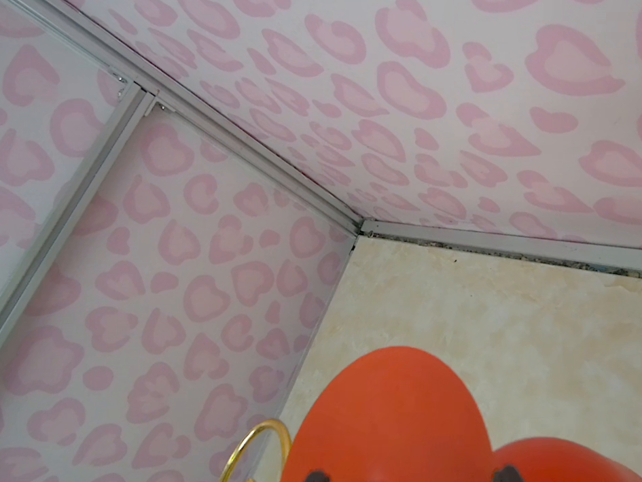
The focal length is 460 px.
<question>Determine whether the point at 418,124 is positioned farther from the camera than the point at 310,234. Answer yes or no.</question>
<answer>no</answer>
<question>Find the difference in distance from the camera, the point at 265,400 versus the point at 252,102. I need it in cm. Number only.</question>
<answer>21.7</answer>
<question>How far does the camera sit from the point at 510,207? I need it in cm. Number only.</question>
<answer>50.3</answer>
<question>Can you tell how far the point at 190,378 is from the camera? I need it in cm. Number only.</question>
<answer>78.9</answer>
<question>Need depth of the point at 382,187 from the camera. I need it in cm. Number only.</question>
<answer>66.1</answer>
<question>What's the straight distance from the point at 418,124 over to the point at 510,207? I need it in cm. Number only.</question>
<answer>15.2</answer>
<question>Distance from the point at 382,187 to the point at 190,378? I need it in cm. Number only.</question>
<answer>42.5</answer>
